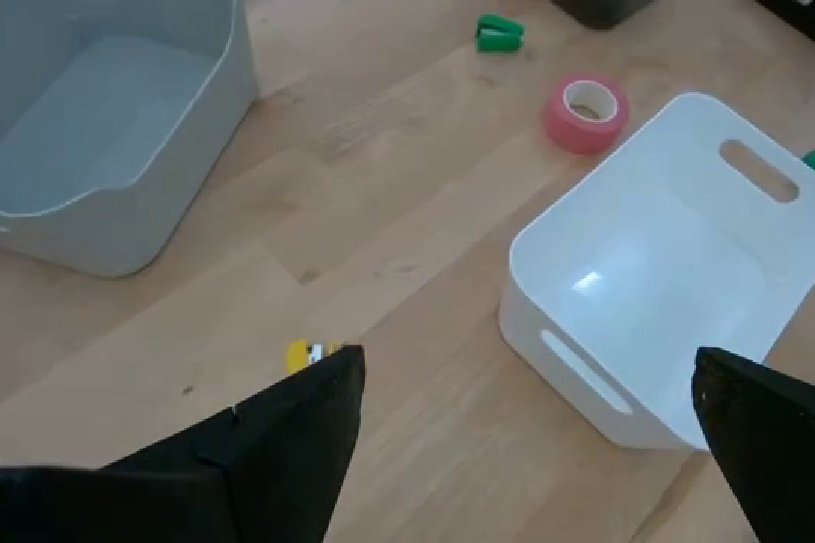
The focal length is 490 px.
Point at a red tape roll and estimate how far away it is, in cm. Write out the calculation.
Position in the image: (587, 106)
Edges: (554, 93), (617, 135)
Span in pixels = sqrt((617 - 554)**2 + (135 - 93)**2) = 76 px
Real span ~ 5.7 cm
Distance from the camera = focal length * real span / span in pixels = 490 * 5.7 / 76 = 36.8 cm
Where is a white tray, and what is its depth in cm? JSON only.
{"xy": [667, 264], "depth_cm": 34.4}
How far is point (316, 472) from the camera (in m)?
0.083
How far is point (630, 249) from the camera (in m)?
0.345
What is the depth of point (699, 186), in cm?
34.7
